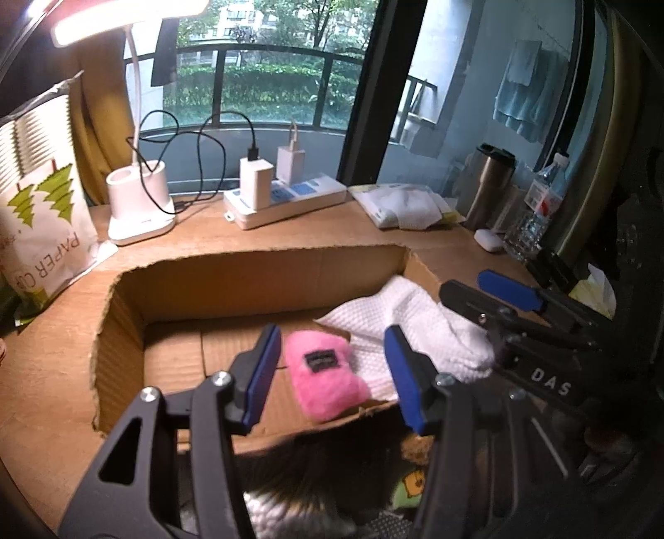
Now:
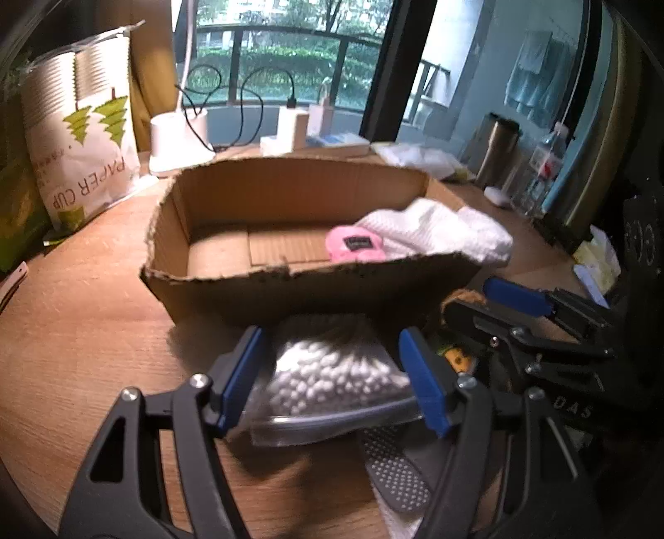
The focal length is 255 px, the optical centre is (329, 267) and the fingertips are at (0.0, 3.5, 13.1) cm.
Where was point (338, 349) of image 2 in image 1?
[285, 498]
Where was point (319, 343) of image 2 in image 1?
[268, 493]
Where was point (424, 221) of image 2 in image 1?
[400, 311]
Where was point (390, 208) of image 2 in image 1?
[361, 293]
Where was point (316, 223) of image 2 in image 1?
[277, 315]
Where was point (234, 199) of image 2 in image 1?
[182, 299]
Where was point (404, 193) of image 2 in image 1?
[379, 271]
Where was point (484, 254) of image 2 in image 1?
[463, 373]
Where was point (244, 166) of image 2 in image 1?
[188, 263]
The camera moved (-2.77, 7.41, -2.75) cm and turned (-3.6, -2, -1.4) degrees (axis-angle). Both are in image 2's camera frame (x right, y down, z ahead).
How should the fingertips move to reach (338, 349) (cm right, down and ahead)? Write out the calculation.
Same point in image 1: (285, 498)
Lens distortion: too large to triangulate
Estimated depth ≈ 12.4 cm
Right of the camera = (x − centre x) × depth / focal length = (338 − 329) × 12.4 / 255 = 0.4 cm
Down from the camera = (y − centre y) × depth / focal length = (349 − 267) × 12.4 / 255 = 4.0 cm
Offset = (right, down, depth) − fingertips = (0.4, 4.0, 12.4) − (0.0, 3.5, 13.1) = (0.4, 0.5, -0.7) cm
Is that point where the fingertips would close? yes
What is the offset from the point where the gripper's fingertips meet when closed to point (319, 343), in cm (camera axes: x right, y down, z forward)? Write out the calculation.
Same point in image 1: (268, 493)
Lens distortion: too large to triangulate
Estimated depth ≈ 12.7 cm
Right of the camera = (x − centre x) × depth / focal length = (319 − 329) × 12.7 / 255 = -0.5 cm
Down from the camera = (y − centre y) × depth / focal length = (343 − 267) × 12.7 / 255 = 3.8 cm
Offset = (right, down, depth) − fingertips = (-0.5, 3.8, 12.7) − (0.0, 3.5, 13.1) = (-0.5, 0.3, -0.4) cm
Is that point where the fingertips would close? yes
